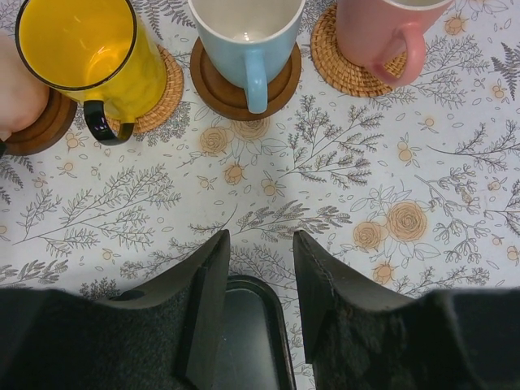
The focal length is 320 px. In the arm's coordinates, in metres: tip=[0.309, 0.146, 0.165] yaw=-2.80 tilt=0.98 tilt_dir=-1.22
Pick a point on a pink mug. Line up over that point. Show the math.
Pink mug: at (376, 30)
Where the gripper would land: (266, 235)
Error right in the picture ≈ 0.086 m
Error up in the picture ≈ 0.156 m
Picture right, in the arm's axes = (cos(yaw), sin(yaw)) = (cos(-2.80), sin(-2.80)) = (-0.942, -0.335)
Picture up, in the arm's axes = (-sin(yaw), cos(yaw)) = (0.335, -0.942)
Move = error right × picture right + error up × picture up = 0.086 × (-0.942, -0.335) + 0.156 × (0.335, -0.942) = (-0.029, -0.176) m
Goal = tip + move = (0.309, 0.146) + (-0.029, -0.176) = (0.280, -0.030) m
Distance to move = √((-0.029)² + (-0.176)²) = 0.178 m
Already lined up (within 0.02 m)? 0.178 ≥ 0.02, so no
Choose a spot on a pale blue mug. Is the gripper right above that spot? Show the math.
Pale blue mug: at (248, 28)
Where the gripper would land: (266, 235)
Error right in the picture ≈ -0.016 m
Error up in the picture ≈ 0.194 m
Picture right, in the arm's axes = (cos(yaw), sin(yaw)) = (cos(-2.80), sin(-2.80)) = (-0.942, -0.335)
Picture up, in the arm's axes = (-sin(yaw), cos(yaw)) = (0.335, -0.942)
Move = error right × picture right + error up × picture up = -0.016 × (-0.942, -0.335) + 0.194 × (0.335, -0.942) = (0.080, -0.177) m
Goal = tip + move = (0.309, 0.146) + (0.080, -0.177) = (0.389, -0.031) m
Distance to move = √(0.080² + (-0.177)²) = 0.194 m
Lined up (within 0.02 m)? 0.194 ≥ 0.02, so no
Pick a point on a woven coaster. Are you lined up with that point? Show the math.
Woven coaster: at (158, 115)
Where the gripper would land: (266, 235)
Error right in the picture ≈ -0.105 m
Error up in the picture ≈ 0.116 m
Picture right, in the arm's axes = (cos(yaw), sin(yaw)) = (cos(-2.80), sin(-2.80)) = (-0.942, -0.335)
Picture up, in the arm's axes = (-sin(yaw), cos(yaw)) = (0.335, -0.942)
Move = error right × picture right + error up × picture up = -0.105 × (-0.942, -0.335) + 0.116 × (0.335, -0.942) = (0.138, -0.074) m
Goal = tip + move = (0.309, 0.146) + (0.138, -0.074) = (0.447, 0.072) m
Distance to move = √(0.138² + (-0.074)²) = 0.157 m
Lined up (within 0.02 m)? 0.157 ≥ 0.02, so no
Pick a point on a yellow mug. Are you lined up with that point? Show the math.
Yellow mug: at (91, 49)
Where the gripper would land: (266, 235)
Error right in the picture ≈ -0.163 m
Error up in the picture ≈ 0.172 m
Picture right, in the arm's axes = (cos(yaw), sin(yaw)) = (cos(-2.80), sin(-2.80)) = (-0.942, -0.335)
Picture up, in the arm's axes = (-sin(yaw), cos(yaw)) = (0.335, -0.942)
Move = error right × picture right + error up × picture up = -0.163 × (-0.942, -0.335) + 0.172 × (0.335, -0.942) = (0.211, -0.107) m
Goal = tip + move = (0.309, 0.146) + (0.211, -0.107) = (0.520, 0.039) m
Distance to move = √(0.211² + (-0.107)²) = 0.237 m
Lined up (within 0.02 m)? 0.237 ≥ 0.02, so no
